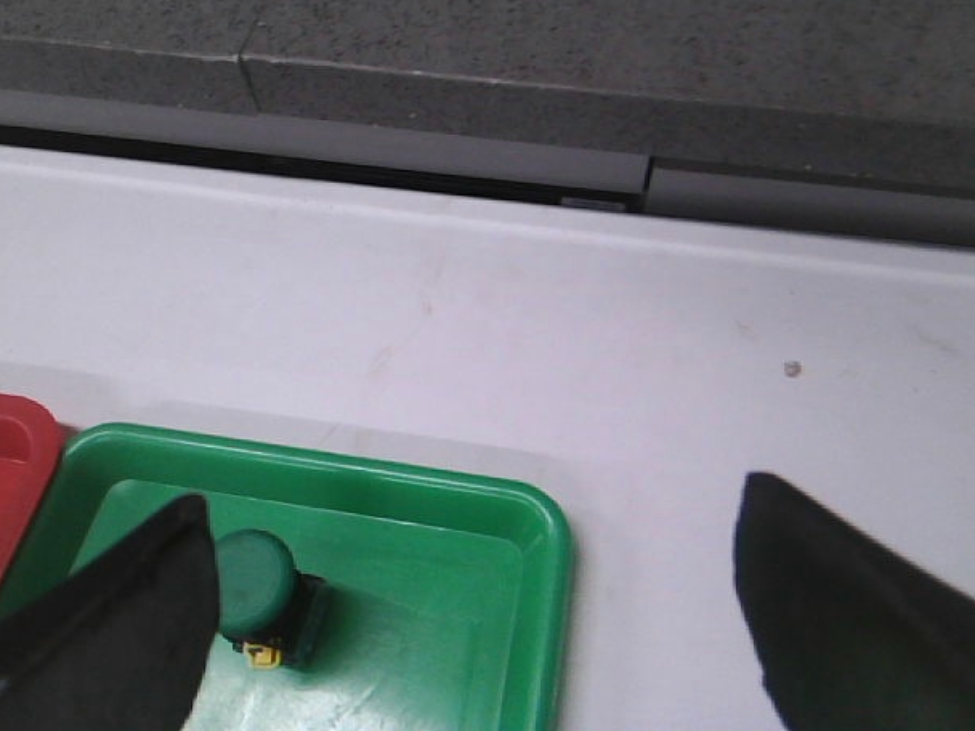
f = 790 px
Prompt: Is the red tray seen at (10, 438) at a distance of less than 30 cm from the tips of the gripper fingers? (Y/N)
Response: N

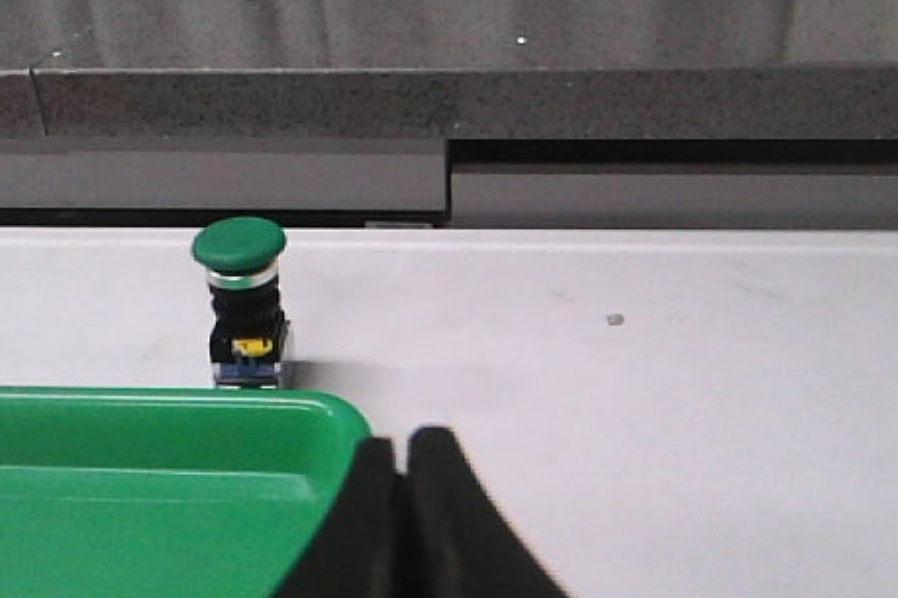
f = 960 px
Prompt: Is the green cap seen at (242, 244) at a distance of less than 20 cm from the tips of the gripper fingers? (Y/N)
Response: N

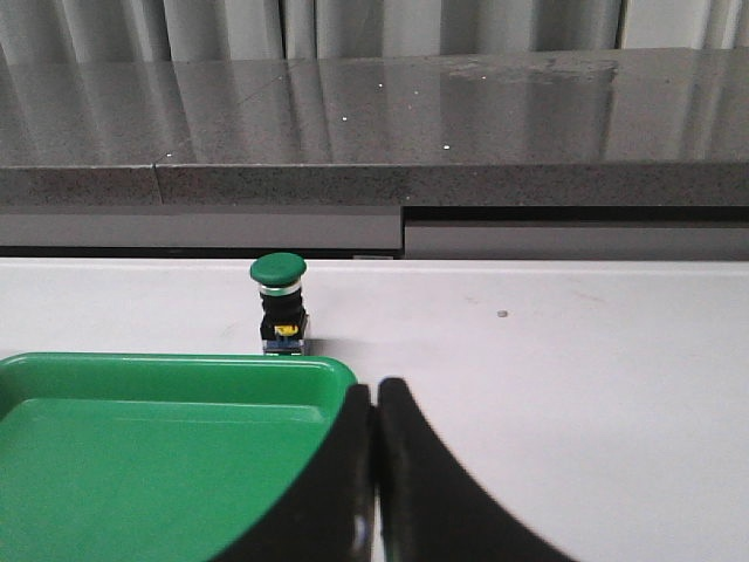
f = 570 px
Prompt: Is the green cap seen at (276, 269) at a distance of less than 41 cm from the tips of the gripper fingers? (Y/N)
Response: Y

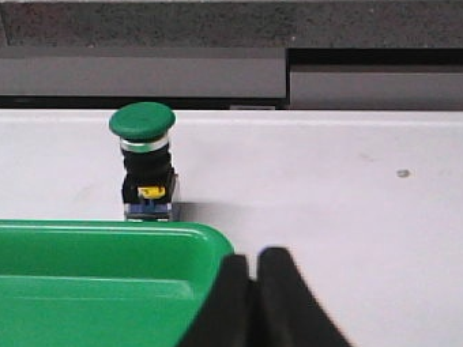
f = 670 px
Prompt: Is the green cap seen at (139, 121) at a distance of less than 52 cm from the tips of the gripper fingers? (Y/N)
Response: Y

